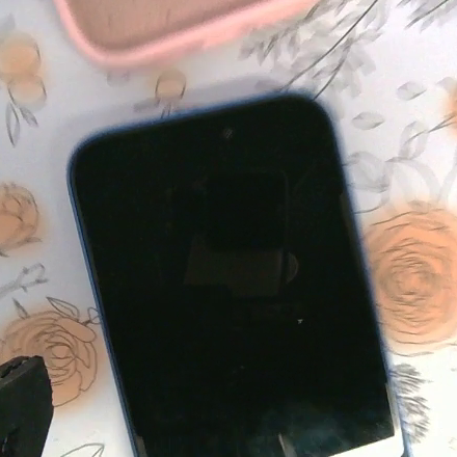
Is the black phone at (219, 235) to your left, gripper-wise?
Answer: yes
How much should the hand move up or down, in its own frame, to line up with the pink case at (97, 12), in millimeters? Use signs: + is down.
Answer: -71
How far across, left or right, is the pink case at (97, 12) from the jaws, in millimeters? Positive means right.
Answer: -45
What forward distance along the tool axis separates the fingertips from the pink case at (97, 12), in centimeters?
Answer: 6.2
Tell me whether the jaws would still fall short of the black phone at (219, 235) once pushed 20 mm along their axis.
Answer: yes
